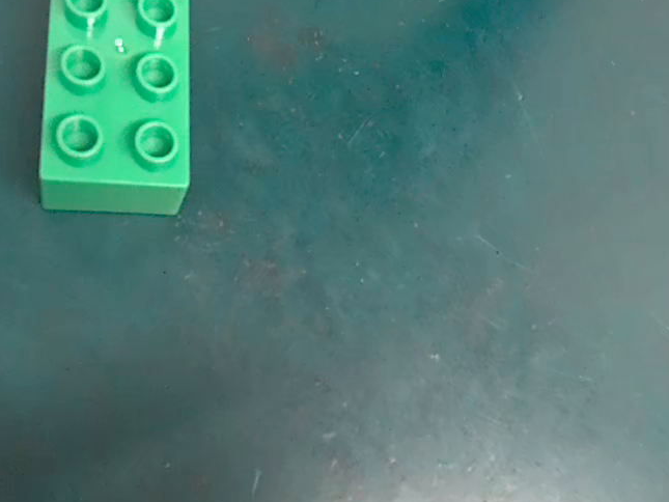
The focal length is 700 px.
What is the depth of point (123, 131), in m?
0.155
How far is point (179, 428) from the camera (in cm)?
15.5
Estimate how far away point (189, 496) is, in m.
0.152
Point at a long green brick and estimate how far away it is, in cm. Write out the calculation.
Location: (115, 76)
Opposite edges: (47, 63), (189, 69)
Size in pixels = sqrt((189 - 47)**2 + (69 - 63)**2) = 142 px
Actual size ~ 3.0 cm
Distance from the camera = focal length * actual size / size in pixels = 700 * 3.0 / 142 = 14.8 cm
